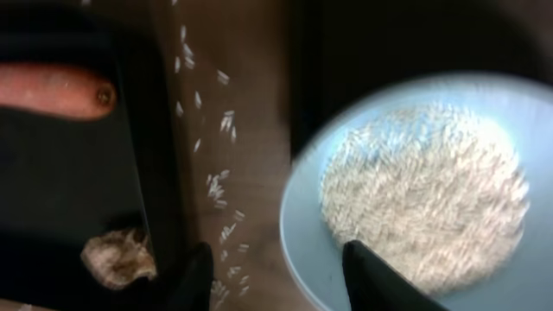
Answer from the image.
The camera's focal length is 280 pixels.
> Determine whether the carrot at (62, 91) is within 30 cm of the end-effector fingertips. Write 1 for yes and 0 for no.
1
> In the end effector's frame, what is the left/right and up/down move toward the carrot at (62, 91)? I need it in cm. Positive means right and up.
[-11.0, 3.9]
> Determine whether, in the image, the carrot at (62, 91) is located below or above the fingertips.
above
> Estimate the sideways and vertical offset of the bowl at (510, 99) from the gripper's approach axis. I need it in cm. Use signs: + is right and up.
[9.8, 4.2]
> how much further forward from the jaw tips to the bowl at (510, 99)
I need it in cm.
4.5
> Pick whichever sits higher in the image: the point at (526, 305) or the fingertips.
the fingertips
